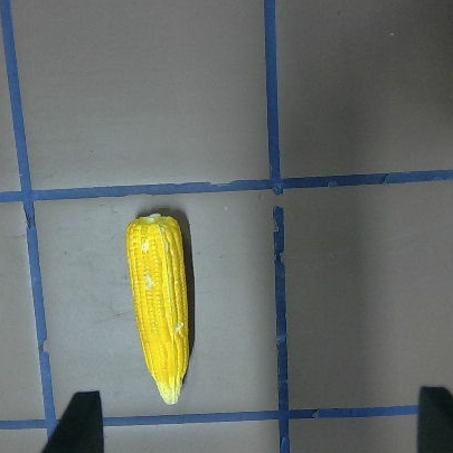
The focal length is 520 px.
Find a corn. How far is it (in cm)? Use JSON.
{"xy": [153, 241], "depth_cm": 45.5}
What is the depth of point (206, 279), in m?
0.511
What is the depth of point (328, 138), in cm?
48.5
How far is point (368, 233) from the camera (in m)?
0.500
